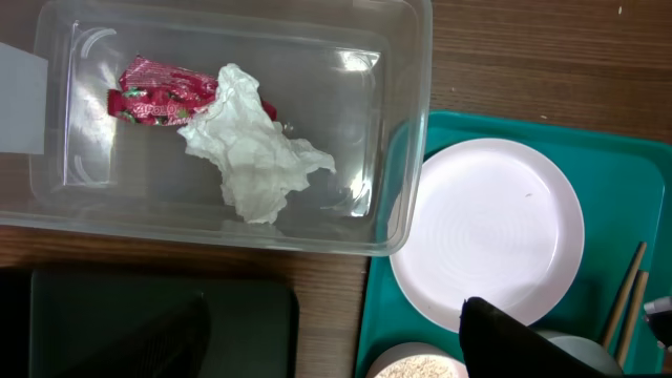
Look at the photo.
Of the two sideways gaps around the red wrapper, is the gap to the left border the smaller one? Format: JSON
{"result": "yes"}
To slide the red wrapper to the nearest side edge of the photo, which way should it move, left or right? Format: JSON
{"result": "left"}
